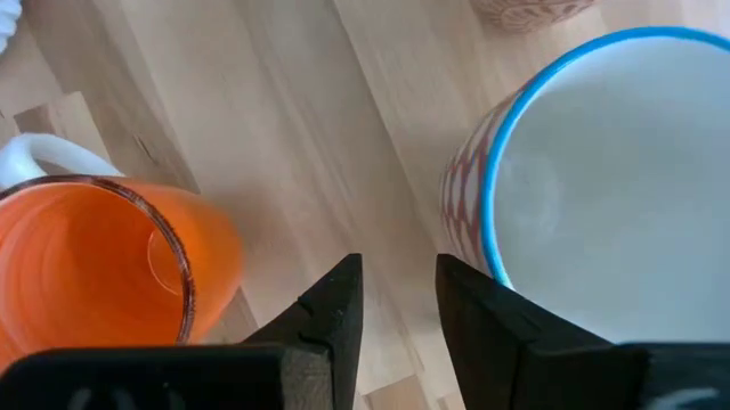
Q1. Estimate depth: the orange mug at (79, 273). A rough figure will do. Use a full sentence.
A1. In this image, the depth of the orange mug at (79, 273) is roughly 17 cm.

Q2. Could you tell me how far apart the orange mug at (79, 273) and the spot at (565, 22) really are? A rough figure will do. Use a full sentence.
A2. A string stretched from the orange mug at (79, 273) to the spot at (565, 22) would measure 27 cm.

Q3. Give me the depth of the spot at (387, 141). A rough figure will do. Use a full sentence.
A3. From where the picture was taken, the spot at (387, 141) is about 23 cm away.

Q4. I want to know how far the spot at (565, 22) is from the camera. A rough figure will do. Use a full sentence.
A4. The distance from the camera to the spot at (565, 22) is 19 cm.

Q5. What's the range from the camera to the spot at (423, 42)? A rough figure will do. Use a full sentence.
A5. The picture puts the spot at (423, 42) at a depth of 19 cm.

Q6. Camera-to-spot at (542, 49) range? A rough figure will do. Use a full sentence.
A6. The camera sees the spot at (542, 49) at a depth of 19 cm.

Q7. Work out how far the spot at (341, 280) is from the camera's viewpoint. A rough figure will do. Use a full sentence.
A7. Relative to the camera, the spot at (341, 280) sits at a depth of 9 cm.

